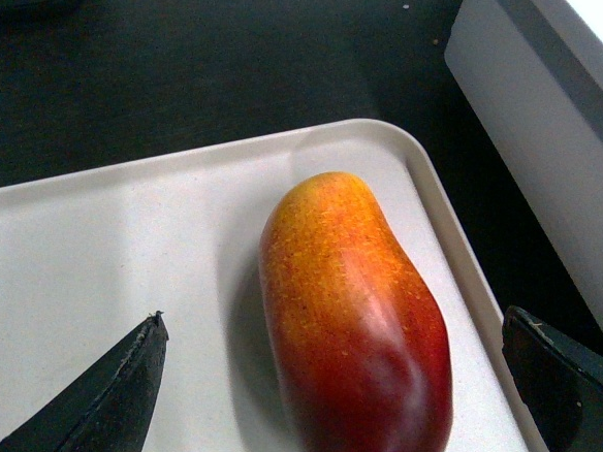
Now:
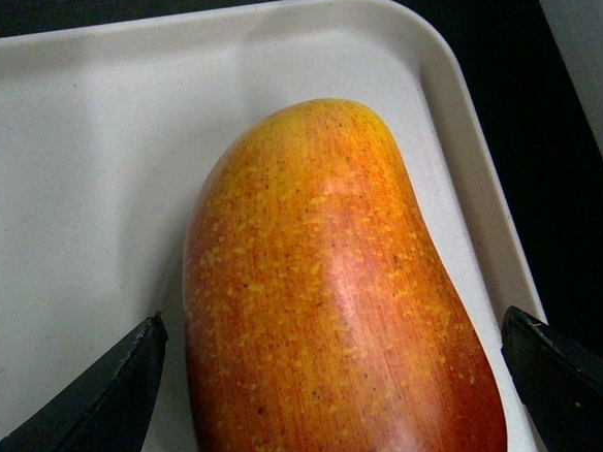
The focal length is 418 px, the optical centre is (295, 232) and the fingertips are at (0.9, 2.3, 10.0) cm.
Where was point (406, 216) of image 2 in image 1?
[374, 220]
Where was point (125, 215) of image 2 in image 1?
[221, 250]
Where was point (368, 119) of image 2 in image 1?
[351, 178]
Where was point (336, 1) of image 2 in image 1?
[348, 124]
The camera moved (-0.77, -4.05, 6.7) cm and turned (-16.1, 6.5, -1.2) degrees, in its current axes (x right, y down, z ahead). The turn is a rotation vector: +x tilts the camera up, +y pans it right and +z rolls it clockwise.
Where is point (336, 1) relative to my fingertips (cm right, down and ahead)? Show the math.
Match in image 1: (348, 124)
Lens distortion: small
Without the rotation = (348, 124) rotated by (16.1, -6.5, 1.2) degrees = (307, -13)
Disparity in x = 307 - 336 = -29 px
Pixels from centre = 307 - 295 = 12 px
Depth = (focal length * move right - pixels from centre * move ahead) / disparity = (418 * (-0.77) - 12 * 6.7) / (-29) = (-321.86 - 80.4) / (-29) = -402.26 / (-29) = 13.9 cm
Right of the camera = (x - centre x) * depth / focal length = (336 - 295) * 13.9 / 418 = 1.4 cm
Down from the camera = (y - centre y) * depth / focal length = (1 - 232) * 13.9 / 418 = -7.7 cm
From the fingertips = (right, down, depth) - fingertips = (1.4, -7.7, 13.9) - (0.9, 2.3, 10.0) = (0.5, -10.0, 3.9) cm
Between the fingers? no
